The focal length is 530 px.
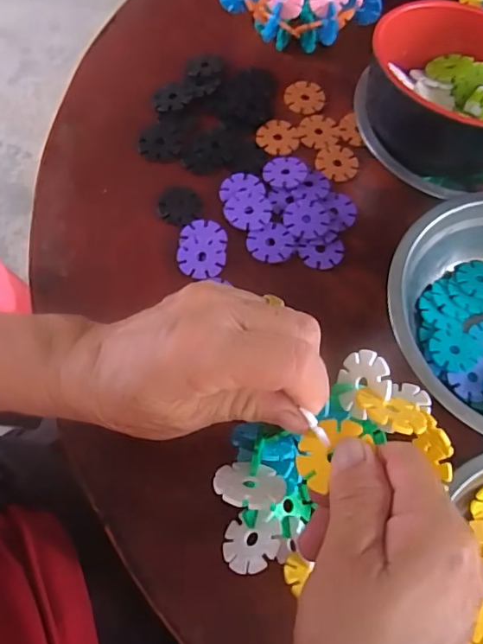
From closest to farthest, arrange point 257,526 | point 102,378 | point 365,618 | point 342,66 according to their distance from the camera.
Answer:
1. point 365,618
2. point 102,378
3. point 257,526
4. point 342,66

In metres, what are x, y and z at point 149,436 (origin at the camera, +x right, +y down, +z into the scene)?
(-0.041, 0.051, 0.232)

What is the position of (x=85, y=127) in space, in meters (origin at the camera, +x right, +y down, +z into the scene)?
(-0.114, -0.141, 0.398)

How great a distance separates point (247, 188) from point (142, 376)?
214mm

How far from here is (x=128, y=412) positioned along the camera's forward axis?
221mm

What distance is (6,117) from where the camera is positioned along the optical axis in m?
1.070

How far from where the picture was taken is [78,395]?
23.0cm

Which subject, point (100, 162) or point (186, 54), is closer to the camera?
point (100, 162)

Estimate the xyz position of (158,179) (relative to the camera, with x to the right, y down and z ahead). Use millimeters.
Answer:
(-60, -102, 389)

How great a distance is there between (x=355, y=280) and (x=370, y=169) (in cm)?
9.4

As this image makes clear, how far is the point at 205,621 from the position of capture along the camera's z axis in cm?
27.7

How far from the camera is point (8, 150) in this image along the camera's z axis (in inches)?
41.38

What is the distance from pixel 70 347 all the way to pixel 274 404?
0.095 metres

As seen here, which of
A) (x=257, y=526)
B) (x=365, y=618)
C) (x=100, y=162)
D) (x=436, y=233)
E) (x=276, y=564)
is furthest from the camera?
(x=100, y=162)

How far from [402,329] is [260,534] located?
14.0 cm

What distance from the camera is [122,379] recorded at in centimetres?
21.4

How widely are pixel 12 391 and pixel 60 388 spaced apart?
0.86 inches

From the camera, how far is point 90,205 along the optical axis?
0.374m

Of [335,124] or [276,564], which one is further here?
[335,124]

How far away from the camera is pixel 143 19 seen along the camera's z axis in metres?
0.458

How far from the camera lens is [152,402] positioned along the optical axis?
0.691ft

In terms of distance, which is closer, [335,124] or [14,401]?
[14,401]

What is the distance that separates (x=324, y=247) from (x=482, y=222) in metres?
0.105
